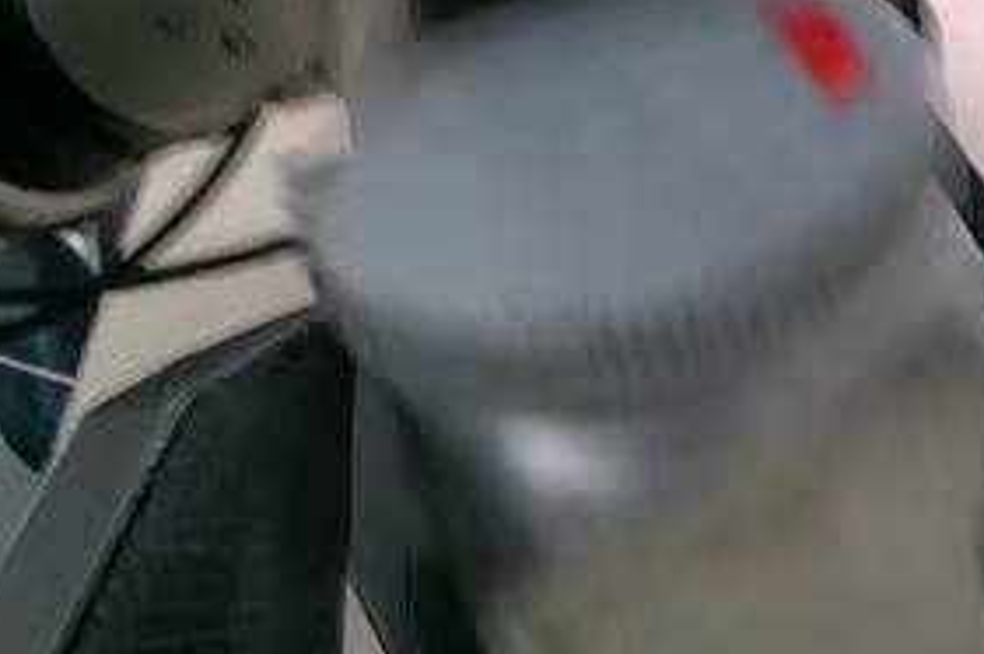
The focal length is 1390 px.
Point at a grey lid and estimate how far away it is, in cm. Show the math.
Position in the image: (618, 183)
Endpoints: (313, 239), (934, 128)
Size in pixels = √((934 − 313)² + (239 − 128)²) = 631 px
Real size ≈ 4.5 cm
Depth = focal length × real size / size in pixels = 1390 × 4.5 / 631 = 9.9 cm
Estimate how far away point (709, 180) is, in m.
0.095
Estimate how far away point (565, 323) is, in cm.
8.6
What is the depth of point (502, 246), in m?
0.093
